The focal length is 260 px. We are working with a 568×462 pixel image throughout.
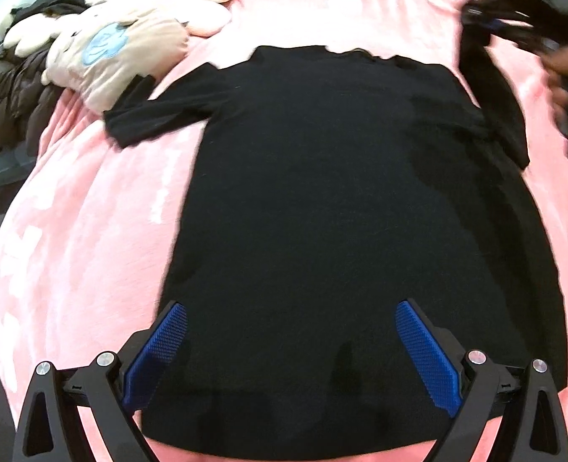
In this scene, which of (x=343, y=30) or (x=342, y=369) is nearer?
(x=342, y=369)

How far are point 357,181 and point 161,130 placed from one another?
0.253 metres

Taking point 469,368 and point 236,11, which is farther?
point 236,11

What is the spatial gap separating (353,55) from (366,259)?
1.151 ft

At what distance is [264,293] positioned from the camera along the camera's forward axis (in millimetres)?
174

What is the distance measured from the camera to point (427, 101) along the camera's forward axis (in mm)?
279

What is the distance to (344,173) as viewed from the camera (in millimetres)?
221

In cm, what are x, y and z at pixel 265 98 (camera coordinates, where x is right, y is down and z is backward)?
(-2.3, -15.8, -28.1)

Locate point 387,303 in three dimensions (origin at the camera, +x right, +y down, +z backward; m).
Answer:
(0.072, 0.051, -0.167)

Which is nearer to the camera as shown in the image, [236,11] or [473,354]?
[473,354]

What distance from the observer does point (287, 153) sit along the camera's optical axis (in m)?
0.236

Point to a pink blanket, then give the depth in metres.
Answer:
[80, 242], 0.239 metres

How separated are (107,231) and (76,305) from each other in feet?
0.289

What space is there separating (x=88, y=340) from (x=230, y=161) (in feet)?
0.731

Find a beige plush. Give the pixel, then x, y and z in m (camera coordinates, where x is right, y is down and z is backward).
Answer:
(113, 53), at (-0.341, -0.347, -0.339)

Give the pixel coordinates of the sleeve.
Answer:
[496,107]

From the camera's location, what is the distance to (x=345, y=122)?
0.255m

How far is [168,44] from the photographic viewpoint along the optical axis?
388 millimetres

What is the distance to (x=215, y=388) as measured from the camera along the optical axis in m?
0.146

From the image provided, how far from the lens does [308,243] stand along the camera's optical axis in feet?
0.625
